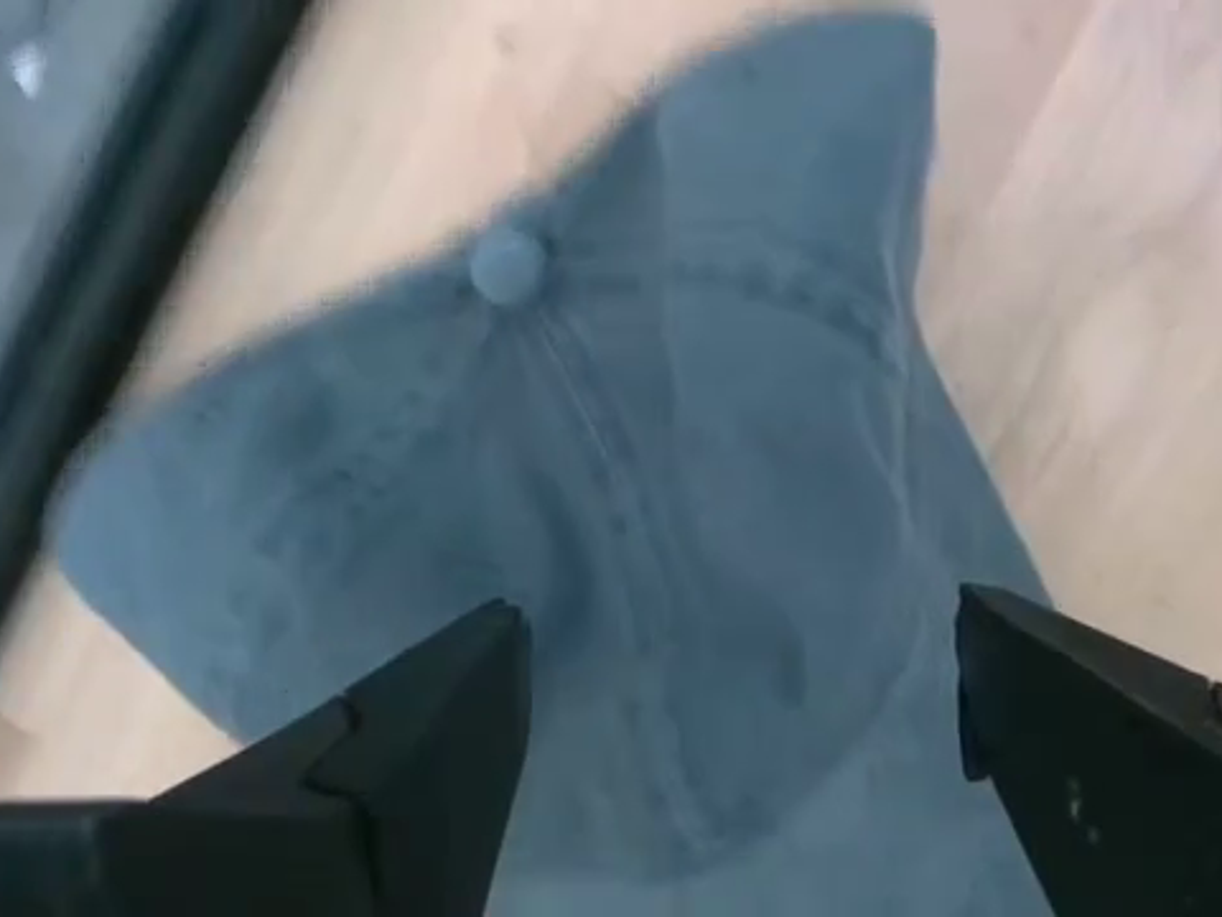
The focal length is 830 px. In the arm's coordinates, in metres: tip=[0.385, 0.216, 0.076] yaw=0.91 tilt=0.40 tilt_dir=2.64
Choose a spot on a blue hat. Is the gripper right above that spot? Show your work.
Blue hat: at (604, 536)
Going straight down, the gripper lands at: (733, 583)
Error right in the picture ≈ -0.023 m
Error up in the picture ≈ 0.009 m
Picture right, in the arm's axes = (cos(yaw), sin(yaw)) = (cos(0.91), sin(0.91)) = (0.614, 0.790)
Picture up, in the arm's axes = (-sin(yaw), cos(yaw)) = (-0.790, 0.614)
Move = error right × picture right + error up × picture up = -0.023 × (0.614, 0.790) + 0.009 × (-0.790, 0.614) = (-0.021, -0.013) m
Goal = tip + move = (0.385, 0.216) + (-0.021, -0.013) = (0.364, 0.203) m
Distance to move = √((-0.021)² + (-0.013)²) = 0.025 m
Lined up (within 0.02 m)? 0.025 ≥ 0.02, so no
